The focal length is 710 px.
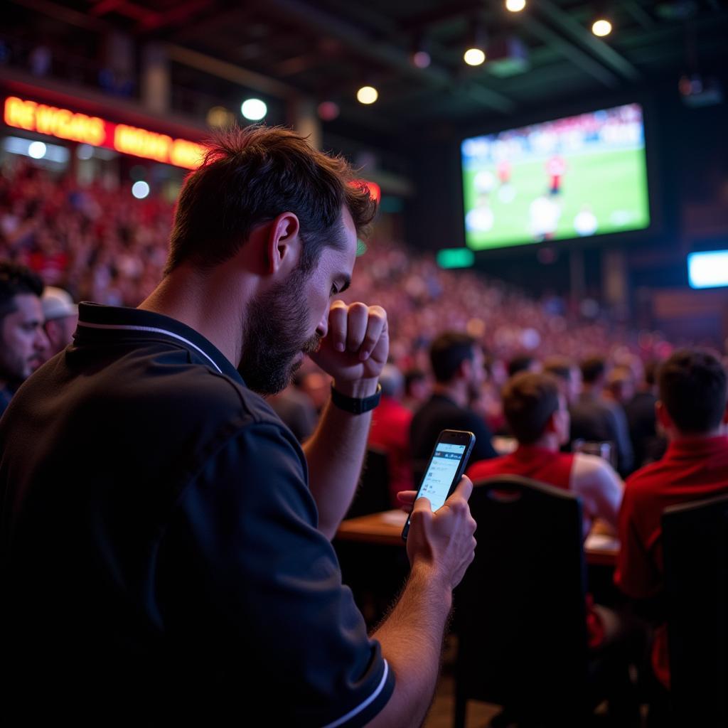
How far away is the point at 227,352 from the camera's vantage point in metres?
1.00

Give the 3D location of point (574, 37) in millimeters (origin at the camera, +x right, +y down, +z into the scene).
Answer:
(3836, -5944, 12914)

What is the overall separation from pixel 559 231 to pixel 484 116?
7.93m

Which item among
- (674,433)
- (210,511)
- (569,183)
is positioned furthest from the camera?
(569,183)

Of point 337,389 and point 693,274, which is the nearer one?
point 337,389

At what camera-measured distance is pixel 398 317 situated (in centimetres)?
1261

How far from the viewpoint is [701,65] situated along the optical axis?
15.6 metres

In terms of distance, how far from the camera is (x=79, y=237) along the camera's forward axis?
8688 mm

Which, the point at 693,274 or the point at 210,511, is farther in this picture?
the point at 693,274

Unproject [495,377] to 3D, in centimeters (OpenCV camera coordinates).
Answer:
(152, 16, 821)

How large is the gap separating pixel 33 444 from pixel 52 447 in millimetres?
67

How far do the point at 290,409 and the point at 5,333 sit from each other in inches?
103

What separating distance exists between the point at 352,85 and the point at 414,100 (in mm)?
3207

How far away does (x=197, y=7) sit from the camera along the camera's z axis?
38.7 feet

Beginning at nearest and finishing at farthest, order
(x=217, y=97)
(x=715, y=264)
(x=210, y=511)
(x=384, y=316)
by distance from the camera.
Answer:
1. (x=210, y=511)
2. (x=384, y=316)
3. (x=715, y=264)
4. (x=217, y=97)

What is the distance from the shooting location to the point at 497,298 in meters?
18.6

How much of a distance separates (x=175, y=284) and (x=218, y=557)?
0.43m

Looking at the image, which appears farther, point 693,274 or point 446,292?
point 446,292

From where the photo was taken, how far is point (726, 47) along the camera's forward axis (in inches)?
569

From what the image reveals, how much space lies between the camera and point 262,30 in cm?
1329

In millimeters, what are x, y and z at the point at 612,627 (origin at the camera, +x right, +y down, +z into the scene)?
(841, 892, 2402)

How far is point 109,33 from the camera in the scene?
514 inches

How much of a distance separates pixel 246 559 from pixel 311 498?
13 cm
